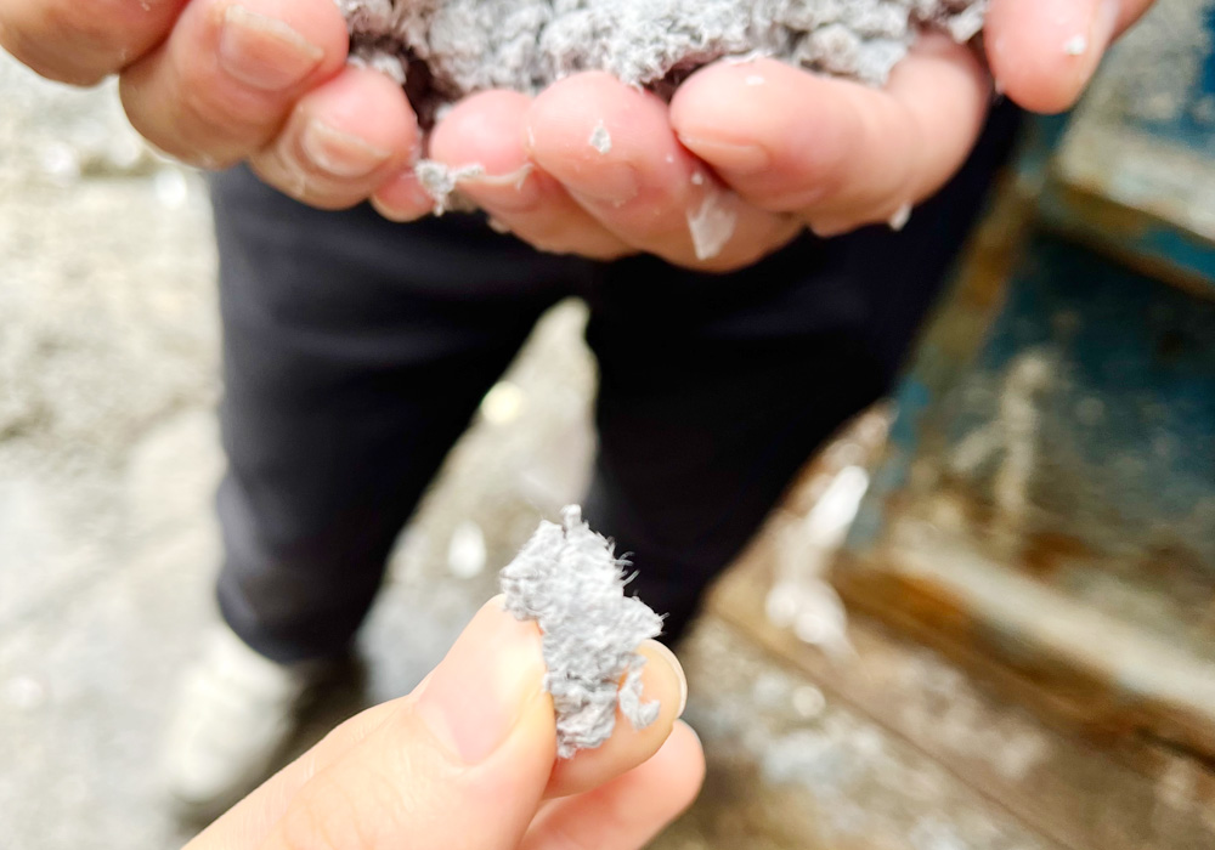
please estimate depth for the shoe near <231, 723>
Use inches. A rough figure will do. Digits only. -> 33
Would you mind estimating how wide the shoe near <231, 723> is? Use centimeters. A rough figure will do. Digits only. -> 10
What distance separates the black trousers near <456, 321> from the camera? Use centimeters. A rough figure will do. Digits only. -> 65
